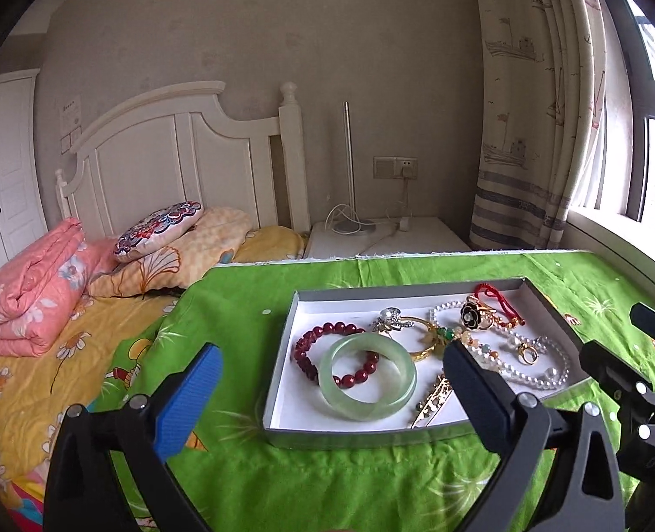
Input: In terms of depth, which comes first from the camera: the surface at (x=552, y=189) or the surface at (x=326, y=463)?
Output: the surface at (x=326, y=463)
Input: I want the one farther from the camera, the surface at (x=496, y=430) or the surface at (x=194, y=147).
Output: the surface at (x=194, y=147)
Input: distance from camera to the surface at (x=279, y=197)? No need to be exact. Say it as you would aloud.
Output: one thousand thirteen millimetres
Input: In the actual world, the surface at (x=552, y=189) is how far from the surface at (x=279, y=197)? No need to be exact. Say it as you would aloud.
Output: nine hundred twenty-six millimetres
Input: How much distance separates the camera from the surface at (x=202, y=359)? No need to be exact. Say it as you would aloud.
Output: ninety-two millimetres
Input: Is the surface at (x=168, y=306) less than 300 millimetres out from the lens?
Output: no
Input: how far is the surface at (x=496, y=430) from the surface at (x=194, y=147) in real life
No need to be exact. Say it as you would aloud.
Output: one thousand one hundred sixty-one millimetres
